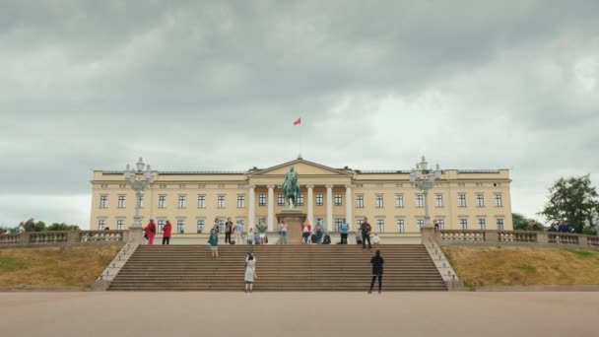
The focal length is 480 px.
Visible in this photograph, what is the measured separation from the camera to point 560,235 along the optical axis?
28969 mm

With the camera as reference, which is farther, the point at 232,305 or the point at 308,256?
the point at 308,256

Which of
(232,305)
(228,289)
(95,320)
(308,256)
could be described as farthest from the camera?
(308,256)

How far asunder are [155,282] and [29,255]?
901cm

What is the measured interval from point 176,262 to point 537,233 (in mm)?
20848

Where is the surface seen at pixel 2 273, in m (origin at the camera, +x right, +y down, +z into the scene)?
(-14.13, 4.99, 22.62)

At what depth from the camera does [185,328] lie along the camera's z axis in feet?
31.0

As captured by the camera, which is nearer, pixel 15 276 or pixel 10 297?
pixel 10 297

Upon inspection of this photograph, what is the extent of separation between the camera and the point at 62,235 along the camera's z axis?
27.6 meters

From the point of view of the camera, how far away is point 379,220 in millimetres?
73125

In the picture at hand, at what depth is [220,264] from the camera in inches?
934

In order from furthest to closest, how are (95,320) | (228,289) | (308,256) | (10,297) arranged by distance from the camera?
(308,256)
(228,289)
(10,297)
(95,320)

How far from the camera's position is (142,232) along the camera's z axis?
27.8 m

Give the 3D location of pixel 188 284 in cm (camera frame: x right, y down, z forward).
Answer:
(-495, 517, 2125)

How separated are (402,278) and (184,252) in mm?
11486

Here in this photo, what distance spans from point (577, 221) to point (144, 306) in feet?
247

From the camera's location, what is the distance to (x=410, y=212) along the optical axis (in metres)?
73.1

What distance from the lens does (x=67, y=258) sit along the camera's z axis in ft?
82.6

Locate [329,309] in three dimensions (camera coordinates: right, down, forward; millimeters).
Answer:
(797, 3749, 12617)

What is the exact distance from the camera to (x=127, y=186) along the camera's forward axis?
73.7 m

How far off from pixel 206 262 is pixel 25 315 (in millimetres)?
12811

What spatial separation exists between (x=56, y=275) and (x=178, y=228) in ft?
168
